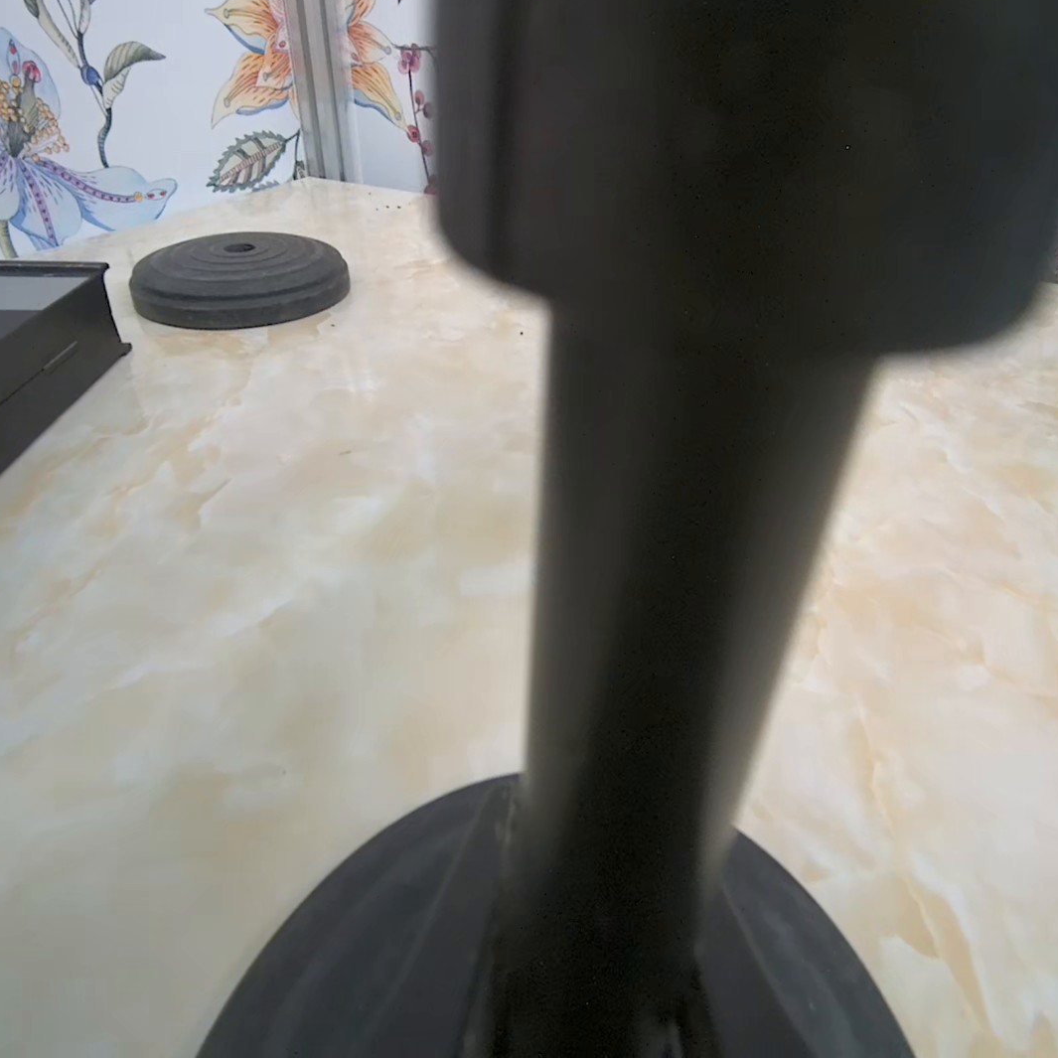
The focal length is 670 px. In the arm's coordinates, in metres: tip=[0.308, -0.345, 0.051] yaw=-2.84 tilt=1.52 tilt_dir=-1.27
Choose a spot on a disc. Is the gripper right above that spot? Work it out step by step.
Disc: at (226, 281)
Going straight down, the gripper lands at: (572, 997)
Gap right in the image: about -0.183 m
Gap up in the image: about 0.282 m
Image right, in the arm's axes = (cos(yaw), sin(yaw)) = (cos(-2.84), sin(-2.84)) = (-0.955, -0.297)
Image up, in the arm's axes = (-sin(yaw), cos(yaw)) = (0.297, -0.955)
Move = gap right * image right + gap up * image up = -0.183 * (-0.955, -0.297) + 0.282 * (0.297, -0.955) = (0.259, -0.215) m
Goal = tip + move = (0.308, -0.345) + (0.259, -0.215) = (0.567, -0.560) m
Length of the move = sqrt(0.259^2 + (-0.215)^2) = 0.337 m
Lined up (within 0.02 m)? 0.337 >= 0.02, so no
